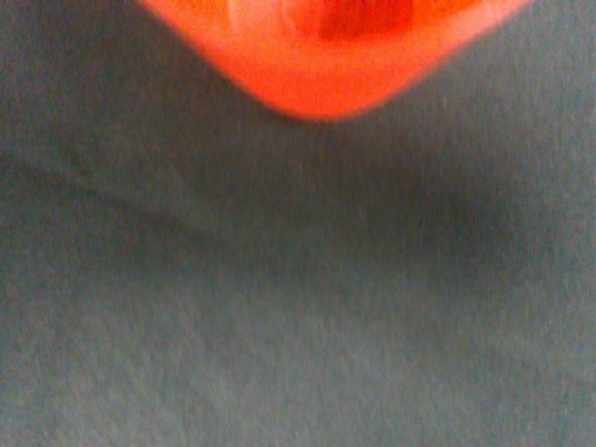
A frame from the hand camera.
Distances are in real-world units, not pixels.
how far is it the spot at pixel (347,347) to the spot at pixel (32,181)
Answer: 9.7cm.
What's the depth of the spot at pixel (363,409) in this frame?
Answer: 15.3cm.
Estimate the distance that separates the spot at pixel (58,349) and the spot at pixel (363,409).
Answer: 8.4cm.
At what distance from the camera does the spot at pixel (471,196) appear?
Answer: 15.3cm.
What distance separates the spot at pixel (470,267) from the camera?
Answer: 15.3cm.
